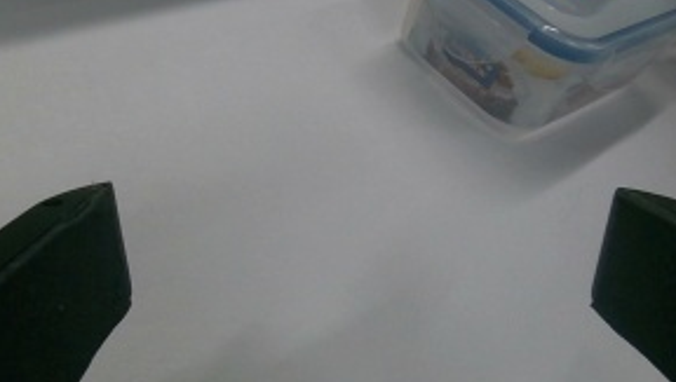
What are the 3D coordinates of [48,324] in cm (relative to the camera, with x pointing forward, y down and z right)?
(6.9, 1.9, -4.1)

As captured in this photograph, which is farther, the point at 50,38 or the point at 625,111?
the point at 625,111

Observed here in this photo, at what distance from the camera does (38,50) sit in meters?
0.186

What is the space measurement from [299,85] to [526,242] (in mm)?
108

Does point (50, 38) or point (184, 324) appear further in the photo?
point (50, 38)

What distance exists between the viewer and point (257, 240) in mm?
155

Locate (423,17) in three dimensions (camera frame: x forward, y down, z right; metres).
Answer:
(0.229, -0.076, 0.038)

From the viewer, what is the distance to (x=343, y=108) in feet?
0.683

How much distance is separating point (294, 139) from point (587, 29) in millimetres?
112

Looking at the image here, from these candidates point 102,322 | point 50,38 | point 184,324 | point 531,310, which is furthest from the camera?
point 50,38

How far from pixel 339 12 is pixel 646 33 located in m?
0.133

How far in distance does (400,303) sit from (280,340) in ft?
0.129

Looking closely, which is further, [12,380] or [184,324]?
[184,324]

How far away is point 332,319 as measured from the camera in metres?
0.143

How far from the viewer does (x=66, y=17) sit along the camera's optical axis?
0.203 metres

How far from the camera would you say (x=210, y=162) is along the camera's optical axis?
0.171 m

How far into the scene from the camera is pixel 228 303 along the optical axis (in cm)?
13.9

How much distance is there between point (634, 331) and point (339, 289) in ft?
0.269

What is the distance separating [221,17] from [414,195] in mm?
120

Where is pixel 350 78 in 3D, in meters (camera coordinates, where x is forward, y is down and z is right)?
(0.223, -0.048, 0.005)

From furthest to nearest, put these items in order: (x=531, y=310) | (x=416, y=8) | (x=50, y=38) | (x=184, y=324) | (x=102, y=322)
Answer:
(x=416, y=8) → (x=50, y=38) → (x=531, y=310) → (x=184, y=324) → (x=102, y=322)

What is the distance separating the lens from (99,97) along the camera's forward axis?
0.179 m

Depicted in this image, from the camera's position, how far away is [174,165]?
6.55 inches
